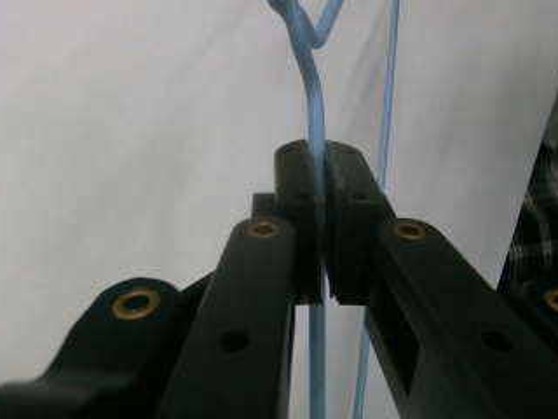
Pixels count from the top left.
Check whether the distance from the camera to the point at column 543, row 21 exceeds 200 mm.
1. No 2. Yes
2.
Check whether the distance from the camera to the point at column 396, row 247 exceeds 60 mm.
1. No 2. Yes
2.
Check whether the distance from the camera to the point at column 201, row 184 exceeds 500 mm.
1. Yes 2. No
2.
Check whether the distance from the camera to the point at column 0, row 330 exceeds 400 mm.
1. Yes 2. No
2.
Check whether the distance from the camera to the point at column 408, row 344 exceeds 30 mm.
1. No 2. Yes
2.
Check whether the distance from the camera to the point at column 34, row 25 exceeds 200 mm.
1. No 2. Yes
2.
